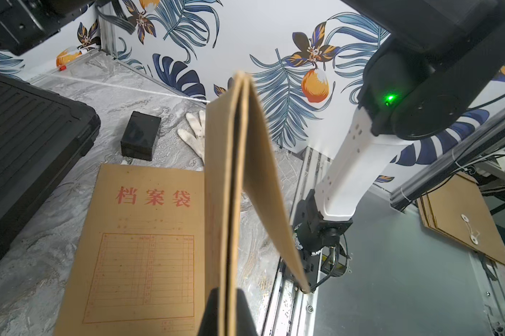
Tell me if the small black box at 139,138 is wider than 0.11 m. True or false? false
Please tell me how long the small black box at 139,138 is. 0.106 m
Which lies at a shorter distance from the camera: the small black box at 139,138 or the white glove? the small black box
